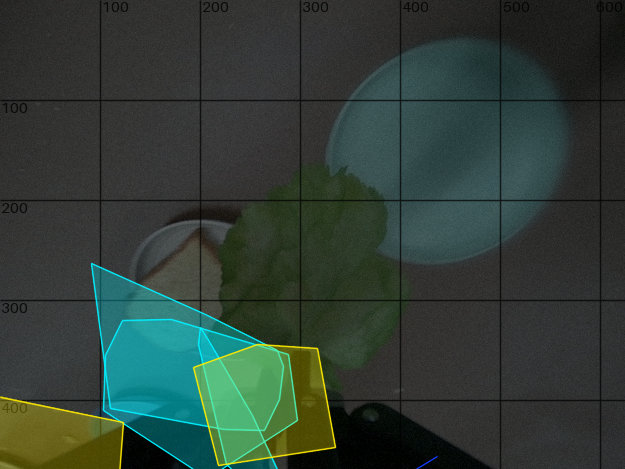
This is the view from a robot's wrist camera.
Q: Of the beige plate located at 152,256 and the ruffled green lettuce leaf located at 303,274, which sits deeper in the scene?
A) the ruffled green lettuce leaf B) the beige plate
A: B
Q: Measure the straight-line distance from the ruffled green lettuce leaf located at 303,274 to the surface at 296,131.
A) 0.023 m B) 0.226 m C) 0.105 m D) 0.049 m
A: B
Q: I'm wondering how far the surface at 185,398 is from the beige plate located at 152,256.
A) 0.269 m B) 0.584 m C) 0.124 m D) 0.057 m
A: A
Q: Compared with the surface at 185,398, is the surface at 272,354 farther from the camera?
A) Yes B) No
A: B
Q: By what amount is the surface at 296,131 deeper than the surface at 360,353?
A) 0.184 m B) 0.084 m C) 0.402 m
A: A
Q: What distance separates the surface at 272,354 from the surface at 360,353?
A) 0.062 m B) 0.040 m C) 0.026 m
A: B
